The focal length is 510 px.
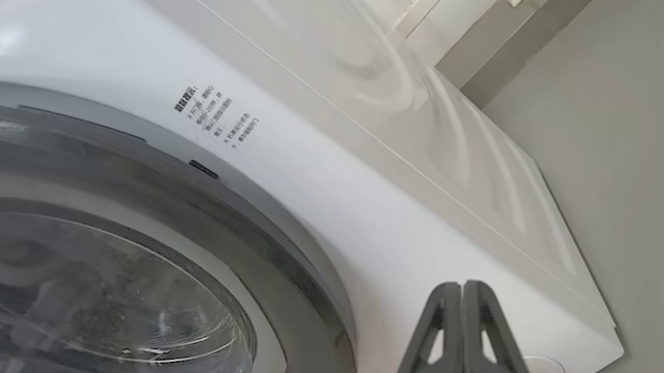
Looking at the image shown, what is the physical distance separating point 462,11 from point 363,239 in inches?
37.35

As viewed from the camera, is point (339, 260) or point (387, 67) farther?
point (387, 67)

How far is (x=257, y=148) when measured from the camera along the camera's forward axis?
0.39 m

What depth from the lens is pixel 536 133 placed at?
88.2 centimetres

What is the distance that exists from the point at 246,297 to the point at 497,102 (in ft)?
2.72

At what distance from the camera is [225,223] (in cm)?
37.5

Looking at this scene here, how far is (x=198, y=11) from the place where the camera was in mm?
381

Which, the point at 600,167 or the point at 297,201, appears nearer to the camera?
the point at 297,201

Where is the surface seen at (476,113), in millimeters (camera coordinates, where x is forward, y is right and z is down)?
(753, 220, -113)

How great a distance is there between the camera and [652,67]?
2.309 feet

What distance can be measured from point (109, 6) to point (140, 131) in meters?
0.08

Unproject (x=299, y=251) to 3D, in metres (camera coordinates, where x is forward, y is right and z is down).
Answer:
(0.404, -0.024, 0.051)

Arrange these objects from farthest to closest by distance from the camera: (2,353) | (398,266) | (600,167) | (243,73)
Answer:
(600,167) > (2,353) > (398,266) > (243,73)

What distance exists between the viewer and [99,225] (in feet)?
1.32

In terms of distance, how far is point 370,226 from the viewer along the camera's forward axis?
0.42m

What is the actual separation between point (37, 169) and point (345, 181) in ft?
0.65

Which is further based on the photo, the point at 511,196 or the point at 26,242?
the point at 511,196

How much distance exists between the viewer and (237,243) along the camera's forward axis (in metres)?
0.39

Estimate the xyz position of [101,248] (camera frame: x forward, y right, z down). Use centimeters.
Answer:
(45.1, -18.2, 5.1)

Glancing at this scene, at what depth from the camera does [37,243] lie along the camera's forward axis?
44.8 cm

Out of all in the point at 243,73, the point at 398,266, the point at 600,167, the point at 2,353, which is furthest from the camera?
the point at 600,167

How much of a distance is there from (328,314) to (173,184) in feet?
0.52

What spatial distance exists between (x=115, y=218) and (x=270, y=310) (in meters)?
0.13
